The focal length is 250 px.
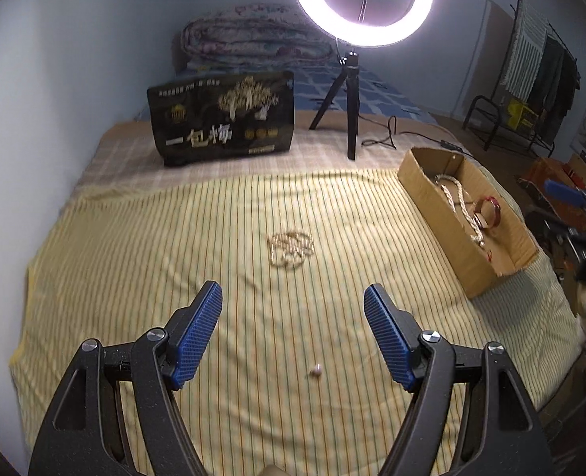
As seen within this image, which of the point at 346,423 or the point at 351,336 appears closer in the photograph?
the point at 346,423

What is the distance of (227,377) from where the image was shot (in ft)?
0.657

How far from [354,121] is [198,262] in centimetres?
36.6

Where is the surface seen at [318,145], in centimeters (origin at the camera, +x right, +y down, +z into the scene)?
(5.1, -18.1, 46.0)

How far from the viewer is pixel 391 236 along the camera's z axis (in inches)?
12.77

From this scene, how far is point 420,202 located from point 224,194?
302 mm

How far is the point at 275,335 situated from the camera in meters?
0.233

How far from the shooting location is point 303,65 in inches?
37.93

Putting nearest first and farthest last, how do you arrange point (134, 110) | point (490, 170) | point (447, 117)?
point (134, 110)
point (490, 170)
point (447, 117)

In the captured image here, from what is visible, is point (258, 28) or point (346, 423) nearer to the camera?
point (346, 423)

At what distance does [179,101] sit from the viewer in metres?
0.307

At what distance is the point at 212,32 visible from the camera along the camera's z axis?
0.736 meters

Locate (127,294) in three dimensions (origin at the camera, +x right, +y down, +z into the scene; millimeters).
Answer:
(-189, 68, 230)

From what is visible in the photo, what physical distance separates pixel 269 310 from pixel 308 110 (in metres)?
0.511

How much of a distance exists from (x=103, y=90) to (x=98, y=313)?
0.511m

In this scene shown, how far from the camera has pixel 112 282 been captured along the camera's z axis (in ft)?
0.767

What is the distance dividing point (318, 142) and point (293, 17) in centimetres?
80.5

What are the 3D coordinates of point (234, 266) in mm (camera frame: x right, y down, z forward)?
(-67, 32, 275)

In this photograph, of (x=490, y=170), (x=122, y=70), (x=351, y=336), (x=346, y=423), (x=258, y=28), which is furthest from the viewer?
(x=490, y=170)

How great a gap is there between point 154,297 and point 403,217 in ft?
1.163

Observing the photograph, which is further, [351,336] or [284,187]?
[284,187]

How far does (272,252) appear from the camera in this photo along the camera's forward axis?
29.2 centimetres

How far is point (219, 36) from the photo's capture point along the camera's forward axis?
2.507ft
